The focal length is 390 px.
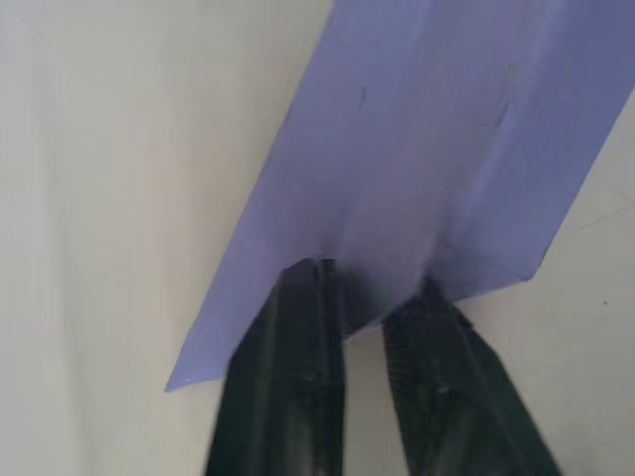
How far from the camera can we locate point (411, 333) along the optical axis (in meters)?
0.07

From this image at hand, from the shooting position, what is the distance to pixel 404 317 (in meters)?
0.07

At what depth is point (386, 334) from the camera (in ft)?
0.26

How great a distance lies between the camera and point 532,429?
0.06 metres
